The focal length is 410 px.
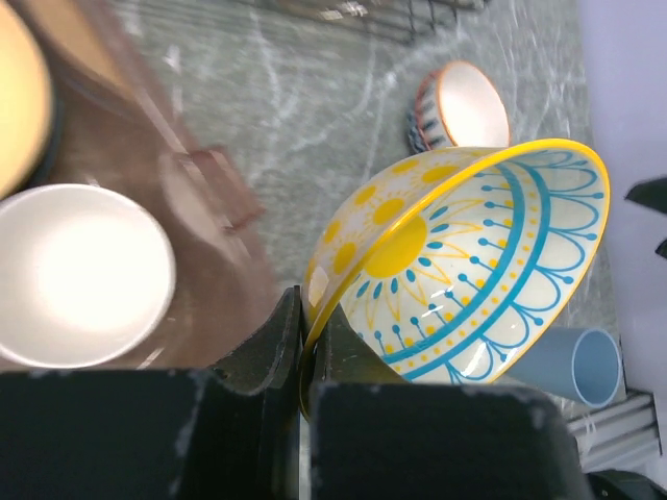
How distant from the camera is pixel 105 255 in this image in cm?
29.3

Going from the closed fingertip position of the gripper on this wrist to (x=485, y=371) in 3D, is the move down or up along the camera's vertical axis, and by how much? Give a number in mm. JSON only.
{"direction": "down", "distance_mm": 33}

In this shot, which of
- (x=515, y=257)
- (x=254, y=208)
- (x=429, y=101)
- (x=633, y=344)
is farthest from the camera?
(x=633, y=344)

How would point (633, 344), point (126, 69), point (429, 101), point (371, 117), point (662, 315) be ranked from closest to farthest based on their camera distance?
point (126, 69) < point (429, 101) < point (371, 117) < point (662, 315) < point (633, 344)

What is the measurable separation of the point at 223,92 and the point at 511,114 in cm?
38.2

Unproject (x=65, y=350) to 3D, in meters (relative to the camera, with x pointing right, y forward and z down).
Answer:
(-0.171, 0.258, 0.063)

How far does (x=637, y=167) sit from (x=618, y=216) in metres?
0.08

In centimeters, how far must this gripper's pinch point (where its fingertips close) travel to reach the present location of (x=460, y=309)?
7.1

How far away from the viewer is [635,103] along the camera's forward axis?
1.981 ft

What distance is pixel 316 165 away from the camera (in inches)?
16.23

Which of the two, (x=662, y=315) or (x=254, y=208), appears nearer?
(x=254, y=208)

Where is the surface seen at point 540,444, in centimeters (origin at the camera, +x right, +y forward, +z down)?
(1.6, 3.1, 1.5)

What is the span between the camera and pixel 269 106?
0.40 metres

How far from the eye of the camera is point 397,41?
0.47 m

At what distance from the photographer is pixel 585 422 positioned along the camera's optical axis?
1.781 feet

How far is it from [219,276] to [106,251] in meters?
0.10

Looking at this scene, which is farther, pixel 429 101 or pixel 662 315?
pixel 662 315

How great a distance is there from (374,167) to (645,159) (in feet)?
1.47

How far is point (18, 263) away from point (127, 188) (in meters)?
0.10

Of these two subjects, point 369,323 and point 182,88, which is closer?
point 369,323

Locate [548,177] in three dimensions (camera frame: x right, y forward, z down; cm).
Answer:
(7.5, 14.0, -2.6)

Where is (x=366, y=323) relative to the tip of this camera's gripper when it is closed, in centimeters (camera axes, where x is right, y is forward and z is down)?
(2.0, 2.3, 1.2)

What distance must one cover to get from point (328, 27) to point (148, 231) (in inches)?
11.84

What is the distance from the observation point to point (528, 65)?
570 mm

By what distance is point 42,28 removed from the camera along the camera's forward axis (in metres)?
0.32

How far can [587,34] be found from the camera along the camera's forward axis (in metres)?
0.65

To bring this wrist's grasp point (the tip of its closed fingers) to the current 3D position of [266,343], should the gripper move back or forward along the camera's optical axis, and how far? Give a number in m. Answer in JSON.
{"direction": "back", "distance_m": 0.054}
